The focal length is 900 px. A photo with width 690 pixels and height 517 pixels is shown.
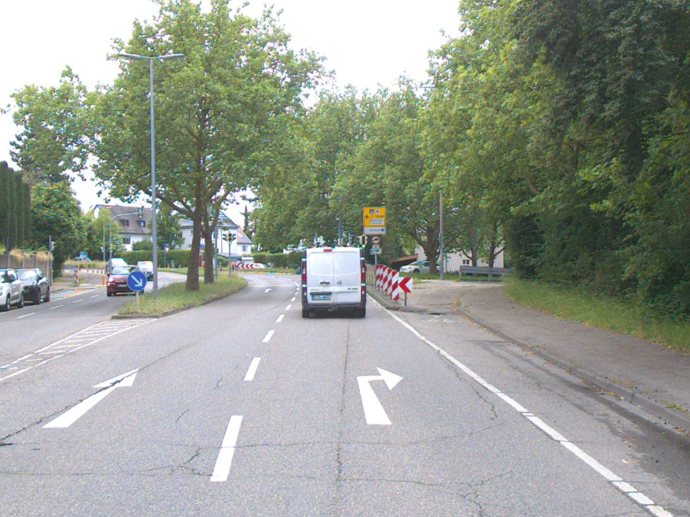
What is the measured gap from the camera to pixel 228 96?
36.8 meters

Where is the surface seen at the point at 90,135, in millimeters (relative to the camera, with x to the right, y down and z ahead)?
(-10391, -4803, 36817)

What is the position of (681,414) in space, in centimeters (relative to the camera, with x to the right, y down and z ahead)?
(344, 152, 923)

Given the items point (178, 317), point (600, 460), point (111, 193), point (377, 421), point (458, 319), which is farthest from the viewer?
point (111, 193)

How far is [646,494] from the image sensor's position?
6308 mm

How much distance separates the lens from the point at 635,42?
40.8 feet

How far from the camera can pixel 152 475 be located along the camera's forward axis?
670 centimetres

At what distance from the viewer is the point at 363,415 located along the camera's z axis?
9353 mm

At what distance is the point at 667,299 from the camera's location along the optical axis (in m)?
18.2

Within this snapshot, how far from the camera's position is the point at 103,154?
37.1m

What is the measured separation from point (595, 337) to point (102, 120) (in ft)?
86.6

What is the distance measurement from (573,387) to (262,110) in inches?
1165

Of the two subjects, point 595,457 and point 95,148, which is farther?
point 95,148

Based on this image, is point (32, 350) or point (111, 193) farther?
point (111, 193)

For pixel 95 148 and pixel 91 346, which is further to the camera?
pixel 95 148

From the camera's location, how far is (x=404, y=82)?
79671mm

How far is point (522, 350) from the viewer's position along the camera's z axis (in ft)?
54.6

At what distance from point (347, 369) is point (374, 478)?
21.6ft

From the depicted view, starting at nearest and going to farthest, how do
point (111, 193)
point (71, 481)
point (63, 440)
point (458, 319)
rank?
point (71, 481) → point (63, 440) → point (458, 319) → point (111, 193)

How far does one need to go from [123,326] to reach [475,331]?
29.1 ft

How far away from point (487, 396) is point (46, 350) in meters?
9.79

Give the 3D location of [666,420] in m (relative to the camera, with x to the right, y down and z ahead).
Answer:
(3.32, 1.60, 9.33)

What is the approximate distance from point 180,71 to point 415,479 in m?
33.8
